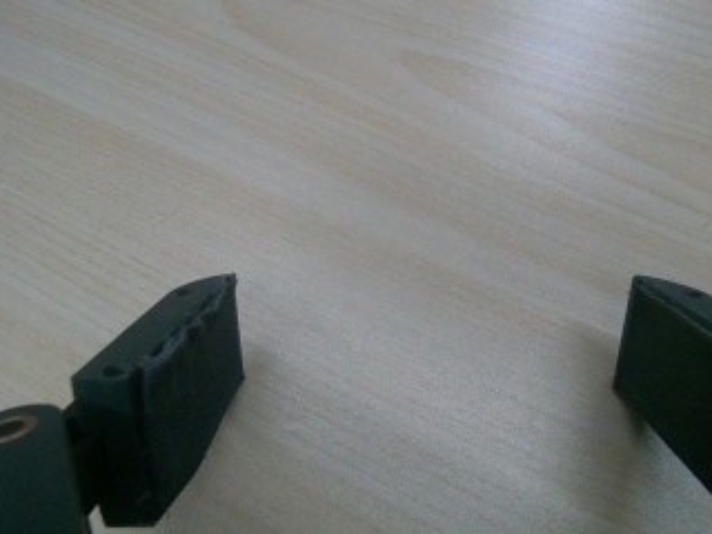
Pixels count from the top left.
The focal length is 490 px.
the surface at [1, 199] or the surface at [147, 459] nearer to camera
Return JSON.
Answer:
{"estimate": "surface at [147, 459]"}
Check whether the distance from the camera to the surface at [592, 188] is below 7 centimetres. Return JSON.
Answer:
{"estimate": false}
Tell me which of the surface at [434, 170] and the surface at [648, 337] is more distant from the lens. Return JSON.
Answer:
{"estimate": "surface at [434, 170]"}
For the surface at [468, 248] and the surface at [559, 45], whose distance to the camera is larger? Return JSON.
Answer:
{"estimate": "surface at [559, 45]"}
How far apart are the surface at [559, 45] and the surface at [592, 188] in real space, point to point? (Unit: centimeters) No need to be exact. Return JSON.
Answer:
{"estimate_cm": 6}
